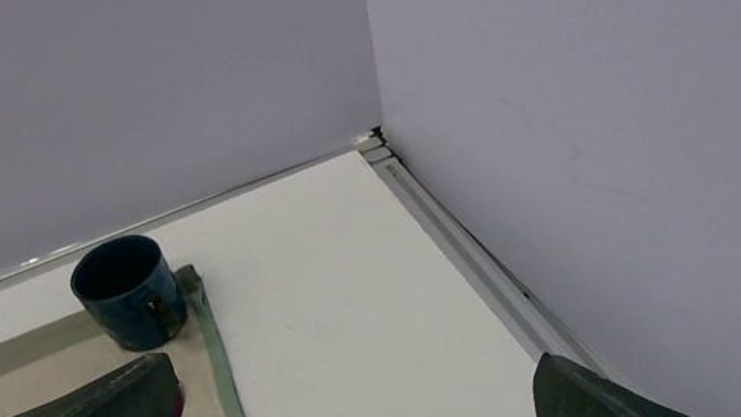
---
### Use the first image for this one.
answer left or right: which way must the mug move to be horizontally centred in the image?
right

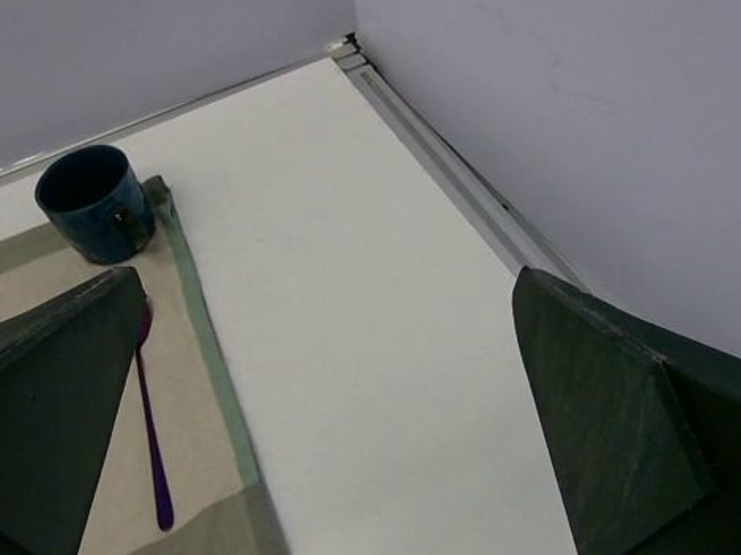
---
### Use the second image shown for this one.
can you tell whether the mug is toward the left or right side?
left

